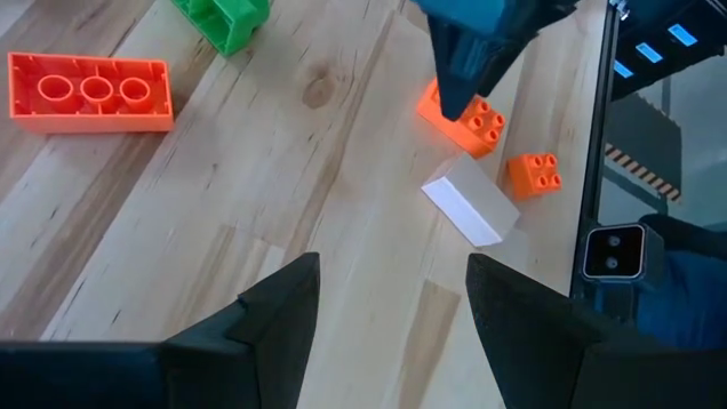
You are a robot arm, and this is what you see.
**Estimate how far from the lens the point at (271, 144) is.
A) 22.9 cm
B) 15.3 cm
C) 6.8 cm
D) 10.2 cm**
A) 22.9 cm

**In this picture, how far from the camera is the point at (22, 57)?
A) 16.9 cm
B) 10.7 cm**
A) 16.9 cm

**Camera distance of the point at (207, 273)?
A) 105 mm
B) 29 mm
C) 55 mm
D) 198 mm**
D) 198 mm

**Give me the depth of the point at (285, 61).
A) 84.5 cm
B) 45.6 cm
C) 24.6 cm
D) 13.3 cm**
C) 24.6 cm

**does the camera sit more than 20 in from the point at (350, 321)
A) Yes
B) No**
B) No

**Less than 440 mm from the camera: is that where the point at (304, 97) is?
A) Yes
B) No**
A) Yes

